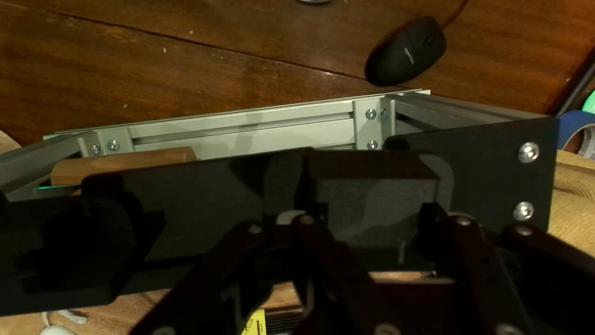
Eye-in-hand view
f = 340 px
Q: If the wooden handle slid into the computer mouse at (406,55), which way would the computer mouse get knocked from the camera's view, left or right?
A: right
Q: If the robot clears objects from right to left in the image, which does it pick first, the computer mouse or the wooden handle?
A: the computer mouse
Q: Suppose someone insists the computer mouse is not closer to the camera than the wooden handle. Are they right or wrong?
A: right
Q: With y growing downward, would a filter keeping objects whose y is greater than the y of the wooden handle keep the computer mouse?
A: no
